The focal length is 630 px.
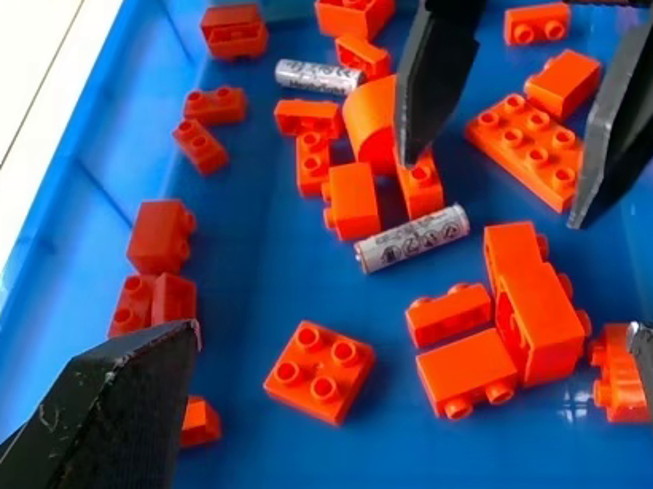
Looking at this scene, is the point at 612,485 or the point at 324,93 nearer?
the point at 612,485

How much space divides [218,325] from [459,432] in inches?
4.03

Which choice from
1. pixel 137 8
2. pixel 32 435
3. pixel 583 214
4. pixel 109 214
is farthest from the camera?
pixel 137 8

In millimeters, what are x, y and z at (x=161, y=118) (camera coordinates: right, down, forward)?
(-78, -59, 306)

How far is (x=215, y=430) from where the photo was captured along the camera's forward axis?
217mm

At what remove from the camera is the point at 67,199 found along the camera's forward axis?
23.5 cm

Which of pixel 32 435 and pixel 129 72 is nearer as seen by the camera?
pixel 32 435

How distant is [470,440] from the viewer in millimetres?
203

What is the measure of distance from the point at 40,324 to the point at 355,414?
0.112 meters

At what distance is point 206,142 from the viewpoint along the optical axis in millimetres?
297

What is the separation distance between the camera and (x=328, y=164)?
28.0cm

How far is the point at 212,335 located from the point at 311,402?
0.055 metres

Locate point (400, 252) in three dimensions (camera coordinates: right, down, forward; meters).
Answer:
(0.029, 0.003, 0.244)

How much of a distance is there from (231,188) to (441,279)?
0.357 ft

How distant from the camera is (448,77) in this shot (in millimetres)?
224

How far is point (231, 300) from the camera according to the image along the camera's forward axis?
10.06 inches

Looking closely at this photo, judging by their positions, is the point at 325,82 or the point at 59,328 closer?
the point at 59,328

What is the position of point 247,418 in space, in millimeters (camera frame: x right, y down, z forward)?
(-28, 62, 223)

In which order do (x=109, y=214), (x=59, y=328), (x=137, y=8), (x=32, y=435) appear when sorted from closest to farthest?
(x=32, y=435), (x=59, y=328), (x=109, y=214), (x=137, y=8)

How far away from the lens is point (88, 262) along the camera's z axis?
0.792ft

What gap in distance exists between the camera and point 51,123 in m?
0.351

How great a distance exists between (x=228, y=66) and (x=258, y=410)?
8.01 inches

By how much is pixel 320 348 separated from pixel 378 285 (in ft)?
0.125
